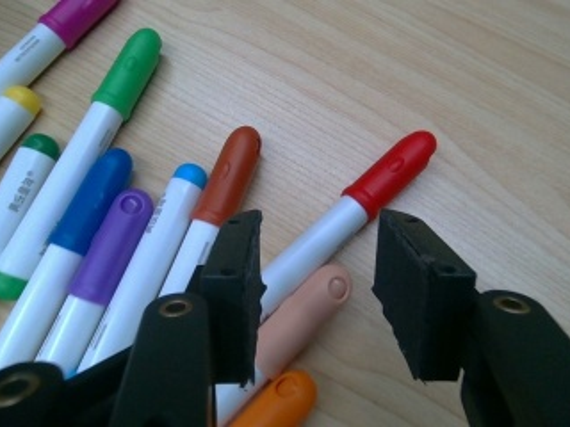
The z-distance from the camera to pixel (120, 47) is 20 centimeters.
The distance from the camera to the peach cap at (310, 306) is 15 centimeters.
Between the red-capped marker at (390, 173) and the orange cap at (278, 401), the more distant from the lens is the red-capped marker.
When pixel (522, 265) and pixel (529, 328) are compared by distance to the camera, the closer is pixel (529, 328).
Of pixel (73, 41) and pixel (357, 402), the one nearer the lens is pixel (357, 402).
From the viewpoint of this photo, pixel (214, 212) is 16 centimeters away.
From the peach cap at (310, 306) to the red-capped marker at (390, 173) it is 6 centimeters.
